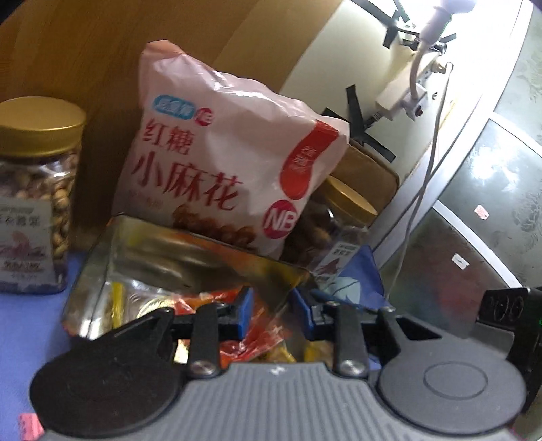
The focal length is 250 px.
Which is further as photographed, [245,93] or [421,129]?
[421,129]

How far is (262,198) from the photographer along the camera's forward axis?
0.785 feet

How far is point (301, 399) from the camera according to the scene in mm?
49

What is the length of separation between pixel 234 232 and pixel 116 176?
0.136 meters

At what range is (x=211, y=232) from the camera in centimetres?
22.9

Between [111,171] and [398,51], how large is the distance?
418 millimetres

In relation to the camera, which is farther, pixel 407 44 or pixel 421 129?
pixel 421 129

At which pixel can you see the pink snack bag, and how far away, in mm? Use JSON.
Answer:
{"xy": [230, 170], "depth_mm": 210}

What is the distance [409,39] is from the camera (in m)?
0.254

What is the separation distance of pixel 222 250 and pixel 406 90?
0.319m

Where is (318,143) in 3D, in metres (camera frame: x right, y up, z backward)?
(0.045, 0.097, -0.260)

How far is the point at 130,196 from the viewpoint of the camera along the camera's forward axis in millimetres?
195

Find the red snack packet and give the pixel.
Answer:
(257,343)

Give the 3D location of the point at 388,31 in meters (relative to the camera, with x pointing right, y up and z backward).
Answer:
(0.159, 0.288, -0.249)

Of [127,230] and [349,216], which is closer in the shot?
[127,230]

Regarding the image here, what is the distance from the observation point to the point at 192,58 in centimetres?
16.7

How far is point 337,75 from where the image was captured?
27.5 centimetres

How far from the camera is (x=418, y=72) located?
269 mm

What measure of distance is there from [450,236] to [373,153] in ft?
0.875

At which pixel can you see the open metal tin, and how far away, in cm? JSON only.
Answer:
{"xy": [101, 258], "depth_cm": 15.3}
